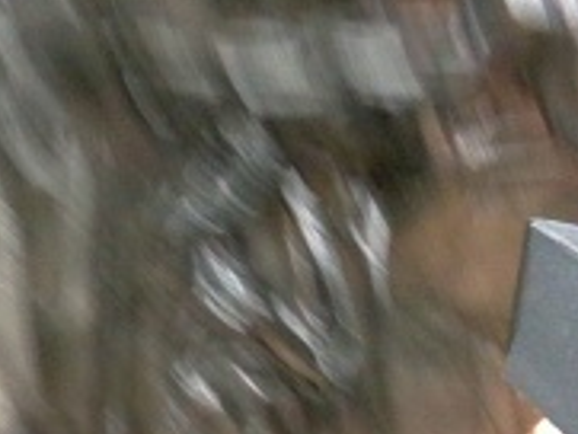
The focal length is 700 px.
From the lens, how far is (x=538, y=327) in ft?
0.34

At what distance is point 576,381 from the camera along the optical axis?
0.10 meters

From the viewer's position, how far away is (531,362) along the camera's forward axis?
10.7 centimetres

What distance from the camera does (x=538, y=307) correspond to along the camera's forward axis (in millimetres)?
104

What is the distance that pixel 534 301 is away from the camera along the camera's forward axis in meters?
0.10
